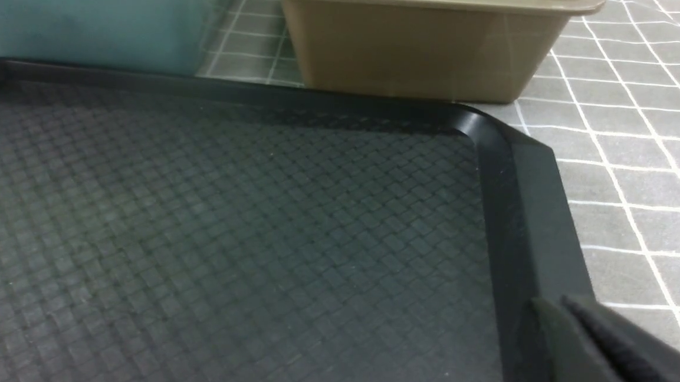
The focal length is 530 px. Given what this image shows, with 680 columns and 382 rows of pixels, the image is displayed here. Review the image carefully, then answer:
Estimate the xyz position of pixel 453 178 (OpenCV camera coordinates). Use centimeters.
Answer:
(7.2, -0.8, 33.5)

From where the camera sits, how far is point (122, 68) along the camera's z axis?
0.41m

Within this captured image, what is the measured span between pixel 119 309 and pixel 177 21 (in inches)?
8.09

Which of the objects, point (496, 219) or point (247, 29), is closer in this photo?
point (496, 219)

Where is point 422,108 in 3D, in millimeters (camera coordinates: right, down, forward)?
(58, -58, 374)

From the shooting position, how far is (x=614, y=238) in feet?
1.00

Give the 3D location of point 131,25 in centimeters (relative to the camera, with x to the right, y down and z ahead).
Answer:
(-14.0, -11.1, 37.0)

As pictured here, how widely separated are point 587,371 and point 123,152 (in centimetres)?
31.8

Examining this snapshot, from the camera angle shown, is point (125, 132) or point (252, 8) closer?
point (125, 132)

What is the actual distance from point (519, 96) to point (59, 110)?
33.3cm

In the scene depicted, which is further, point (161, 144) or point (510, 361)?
point (161, 144)

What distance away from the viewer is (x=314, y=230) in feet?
0.98

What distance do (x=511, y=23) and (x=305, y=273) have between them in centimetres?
20.5

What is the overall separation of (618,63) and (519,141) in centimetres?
21.0

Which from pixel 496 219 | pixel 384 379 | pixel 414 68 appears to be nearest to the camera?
pixel 384 379

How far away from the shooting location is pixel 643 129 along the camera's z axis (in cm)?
38.6

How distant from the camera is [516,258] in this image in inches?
10.36

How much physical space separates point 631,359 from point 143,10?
0.36 meters

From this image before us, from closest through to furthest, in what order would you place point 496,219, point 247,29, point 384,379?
point 384,379 < point 496,219 < point 247,29

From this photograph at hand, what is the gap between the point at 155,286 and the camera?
267mm

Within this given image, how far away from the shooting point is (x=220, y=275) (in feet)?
0.90

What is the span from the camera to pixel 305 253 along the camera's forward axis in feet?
0.93

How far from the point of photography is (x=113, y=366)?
235 mm
